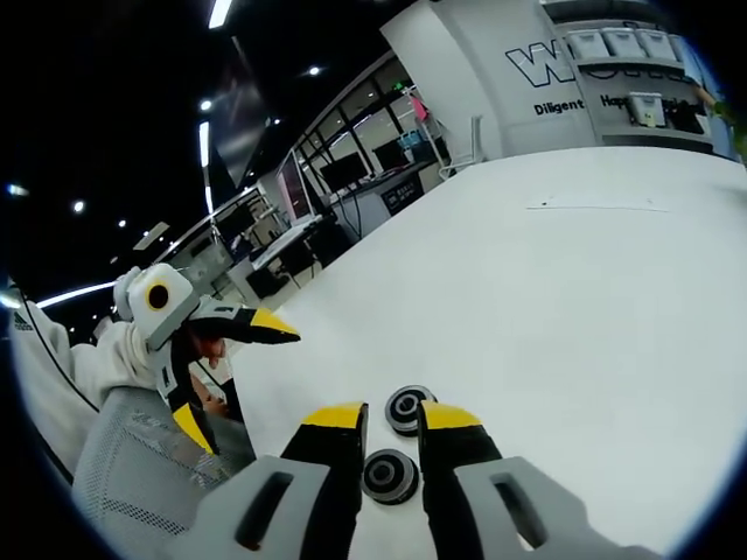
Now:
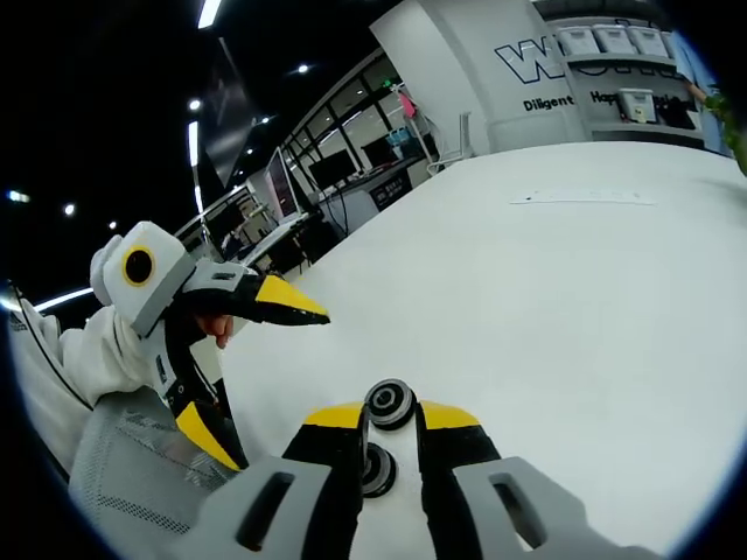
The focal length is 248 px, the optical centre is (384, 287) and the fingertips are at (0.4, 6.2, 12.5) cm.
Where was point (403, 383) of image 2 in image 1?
[426, 389]
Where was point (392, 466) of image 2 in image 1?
[415, 472]
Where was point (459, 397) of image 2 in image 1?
[467, 399]
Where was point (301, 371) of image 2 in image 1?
[313, 374]
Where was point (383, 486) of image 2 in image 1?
[406, 493]
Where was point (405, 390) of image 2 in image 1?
[428, 396]
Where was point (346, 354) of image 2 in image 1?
[355, 355]
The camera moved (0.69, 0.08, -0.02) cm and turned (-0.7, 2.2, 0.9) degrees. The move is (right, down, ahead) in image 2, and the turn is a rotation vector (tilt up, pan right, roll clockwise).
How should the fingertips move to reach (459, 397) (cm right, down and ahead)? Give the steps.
Match in image 1: (467, 399)
Lens distortion: too large to triangulate
Depth ≈ 17.6 cm
Right of the camera ≈ 5.9 cm
Down from the camera ≈ 8.7 cm
Offset = (right, down, depth) − fingertips = (5.9, 8.7, 17.6) − (0.4, 6.2, 12.5) = (5.5, 2.5, 5.1) cm
Would the fingertips close on that exact spot? no
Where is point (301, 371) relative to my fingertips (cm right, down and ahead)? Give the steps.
Match in image 1: (313, 374)
Lens distortion: small
With the camera's turn undone = (313, 374) rotated by (0.7, -2.2, -0.9) degrees = (304, 373)
Disparity in x = 304 − 301 = 3 px, too small to triangulate
Depth ≈ 29.3 cm
Right of the camera ≈ -10.7 cm
Down from the camera ≈ 10.9 cm
Offset = (right, down, depth) − fingertips = (-10.7, 10.9, 29.3) − (0.4, 6.2, 12.5) = (-11.1, 4.7, 16.8) cm
Would the fingertips close on that exact spot? no
